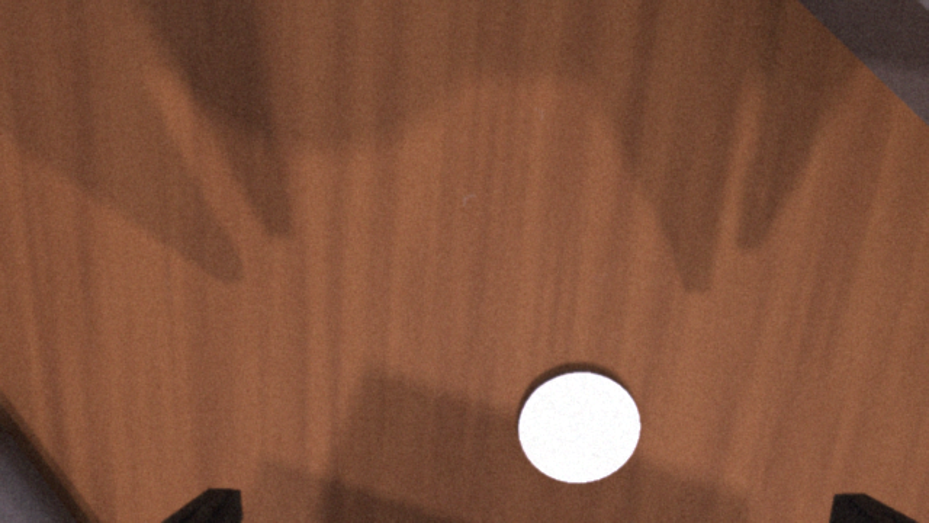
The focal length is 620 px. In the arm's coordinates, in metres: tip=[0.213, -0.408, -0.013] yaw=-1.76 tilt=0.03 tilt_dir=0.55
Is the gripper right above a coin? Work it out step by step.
Coin: pixel (578, 426)
Where the gripper would land: (518, 384)
Offset right in the image ≈ 0.012 m
Offset up in the image ≈ -0.008 m
Image right, in the arm's axes = (cos(yaw), sin(yaw)) = (cos(-1.76), sin(-1.76)) = (-0.188, -0.982)
Image up, in the arm's axes = (-sin(yaw), cos(yaw)) = (0.982, -0.188)
Move = offset right × image right + offset up × image up = 0.012 × (-0.188, -0.982) + (-0.008) × (0.982, -0.188) = (-0.010, -0.010) m
Target = tip + move = (0.213, -0.408) + (-0.010, -0.010) = (0.203, -0.418) m
Distance to move = √((-0.010)² + (-0.010)²) = 0.014 m
Lined up (within 0.02 m)? 0.014 < 0.02, so yes
